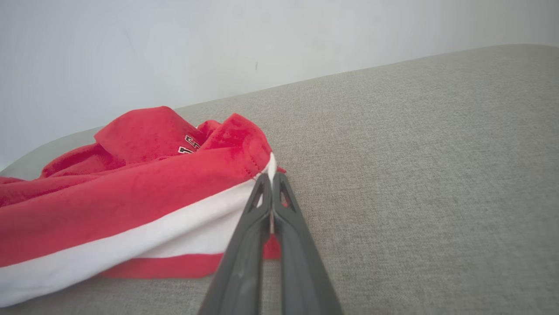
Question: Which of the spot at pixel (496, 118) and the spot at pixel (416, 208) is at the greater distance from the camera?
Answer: The spot at pixel (496, 118)

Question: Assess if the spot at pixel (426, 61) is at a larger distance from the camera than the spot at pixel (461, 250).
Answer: Yes

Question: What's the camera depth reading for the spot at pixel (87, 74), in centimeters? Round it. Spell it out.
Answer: Fifty-five centimetres

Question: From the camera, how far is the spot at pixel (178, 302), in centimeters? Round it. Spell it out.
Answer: Twelve centimetres

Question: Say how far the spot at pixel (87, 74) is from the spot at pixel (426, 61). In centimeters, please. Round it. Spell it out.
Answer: Seventy-seven centimetres

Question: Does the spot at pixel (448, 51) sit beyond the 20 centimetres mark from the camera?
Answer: Yes

